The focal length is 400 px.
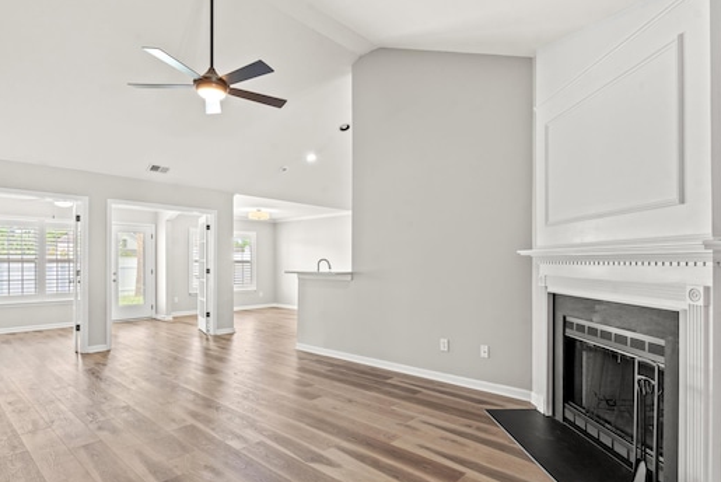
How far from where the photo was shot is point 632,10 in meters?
2.45

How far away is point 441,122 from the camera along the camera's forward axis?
413cm

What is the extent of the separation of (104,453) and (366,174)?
3.65 meters

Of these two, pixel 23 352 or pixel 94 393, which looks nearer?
pixel 94 393

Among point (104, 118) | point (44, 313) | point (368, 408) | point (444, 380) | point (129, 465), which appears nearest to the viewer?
point (129, 465)

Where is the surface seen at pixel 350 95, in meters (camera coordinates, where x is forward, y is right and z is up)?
(5.86, -0.14, 2.09)

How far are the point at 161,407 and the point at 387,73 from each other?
412 centimetres

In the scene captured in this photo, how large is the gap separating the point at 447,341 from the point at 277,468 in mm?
2198

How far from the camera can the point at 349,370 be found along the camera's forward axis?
4414mm

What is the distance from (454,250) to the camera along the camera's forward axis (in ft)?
13.1

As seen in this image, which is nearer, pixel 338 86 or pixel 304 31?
pixel 304 31

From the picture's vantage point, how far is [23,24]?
3.40 metres

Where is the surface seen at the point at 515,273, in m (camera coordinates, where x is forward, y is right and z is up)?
(3.58, 1.41, -0.31)

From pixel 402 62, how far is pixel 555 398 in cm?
367

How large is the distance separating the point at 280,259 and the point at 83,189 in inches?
241

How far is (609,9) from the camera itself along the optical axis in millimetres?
2557

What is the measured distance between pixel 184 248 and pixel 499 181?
760 centimetres

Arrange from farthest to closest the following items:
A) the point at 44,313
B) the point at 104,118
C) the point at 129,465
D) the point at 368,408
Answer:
the point at 44,313 → the point at 104,118 → the point at 368,408 → the point at 129,465

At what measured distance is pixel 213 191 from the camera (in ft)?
22.7

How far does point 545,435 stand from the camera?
275 cm

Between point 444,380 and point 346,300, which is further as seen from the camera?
point 346,300

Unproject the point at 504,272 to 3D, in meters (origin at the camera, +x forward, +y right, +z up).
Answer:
(3.65, 1.33, -0.30)

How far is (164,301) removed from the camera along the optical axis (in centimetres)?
859
